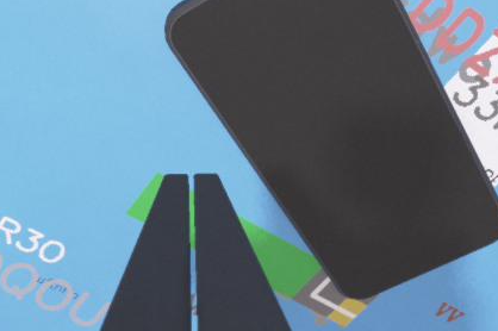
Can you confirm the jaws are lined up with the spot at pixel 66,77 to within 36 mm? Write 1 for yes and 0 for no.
0
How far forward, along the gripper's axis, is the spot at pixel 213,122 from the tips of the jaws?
roughly 116 mm
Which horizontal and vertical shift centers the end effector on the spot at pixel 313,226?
50 mm right, 97 mm down
